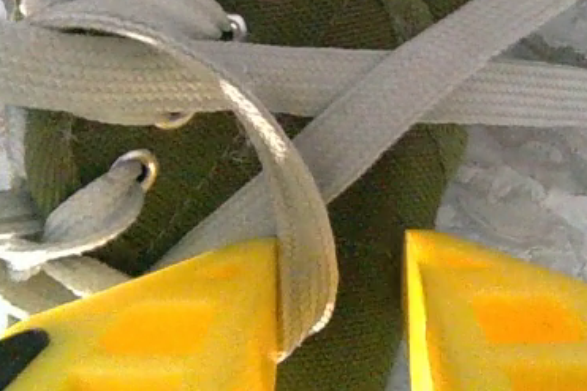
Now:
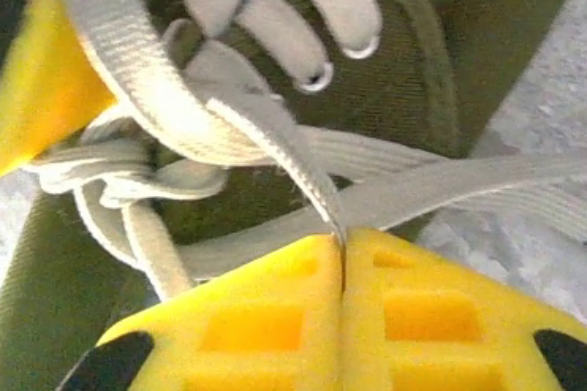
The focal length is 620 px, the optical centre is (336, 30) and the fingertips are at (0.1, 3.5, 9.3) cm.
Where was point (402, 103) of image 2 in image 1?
[360, 34]
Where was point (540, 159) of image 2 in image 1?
out of view
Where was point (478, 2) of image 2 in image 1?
out of view
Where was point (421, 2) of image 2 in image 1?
out of view
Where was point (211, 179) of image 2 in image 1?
[118, 209]
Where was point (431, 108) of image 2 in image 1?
[397, 29]
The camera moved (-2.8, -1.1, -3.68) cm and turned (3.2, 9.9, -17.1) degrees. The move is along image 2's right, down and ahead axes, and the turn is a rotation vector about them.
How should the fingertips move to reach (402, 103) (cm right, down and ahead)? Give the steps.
Match in image 1: (360, 34)
Lens distortion: small
With the camera's turn undone = (360, 34) rotated by (-3.2, -9.9, 17.1) degrees = (246, 59)
Disparity in x = 246 − 402 = -156 px
Pixels from centre = 246 − 336 = -90 px
Depth = (focal length × move right − pixels from centre × move ahead) ÷ disparity = (620 × (-2.8) − (-90) × (-3.68)) ÷ (-156) = (-1736 − 331.2) ÷ (-156) = -2067.2 ÷ (-156) = 13.3 cm
Right of the camera = (x − centre x) × depth ÷ focal length = (402 − 336) × 13.3 ÷ 620 = 1.4 cm
Down from the camera = (y − centre y) × depth ÷ focal length = (103 − 30) × 13.3 ÷ 620 = 1.6 cm
From the fingertips = (right, down, depth) − fingertips = (1.4, 1.6, 13.3) − (0.1, 3.5, 9.3) = (1.3, -1.9, 4.0) cm
Is that point where the fingertips would close? no
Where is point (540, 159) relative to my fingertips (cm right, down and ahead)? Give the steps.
Match in image 1: out of view, so can't triangulate
Depth ≈ 15.7 cm
Right of the camera = (x − centre x) × depth ÷ focal length = (540 − 336) × 15.7 ÷ 620 = 5.2 cm
Down from the camera = (y − centre y) × depth ÷ focal length = (159 − 30) × 15.7 ÷ 620 = 3.3 cm
From the fingertips = (right, down, depth) − fingertips = (5.2, 3.3, 15.7) − (0.1, 3.5, 9.3) = (5.1, -0.2, 6.4) cm
Is that point where the fingertips would close? no
